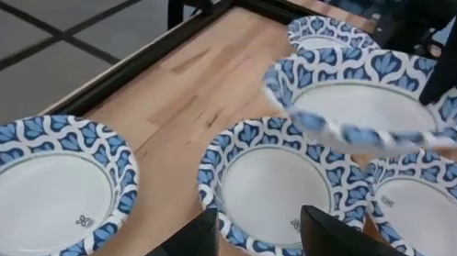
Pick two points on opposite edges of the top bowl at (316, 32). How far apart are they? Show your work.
Real size ≈ 15.7 cm
Edges: (288, 33), (364, 31)
Size in pixels = √((364 − 288)² + (33 − 31)²) = 76 px
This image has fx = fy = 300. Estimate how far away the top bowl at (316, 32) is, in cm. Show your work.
Distance from the camera = focal length × real size / size in pixels = 300 × 15.7 / 76 = 62.0 cm
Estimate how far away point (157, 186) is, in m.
0.349
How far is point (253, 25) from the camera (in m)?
0.626
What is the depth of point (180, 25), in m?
0.560
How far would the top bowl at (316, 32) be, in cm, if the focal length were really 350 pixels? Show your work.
Distance from the camera = focal length × real size / size in pixels = 350 × 15.7 / 76 = 72.3 cm
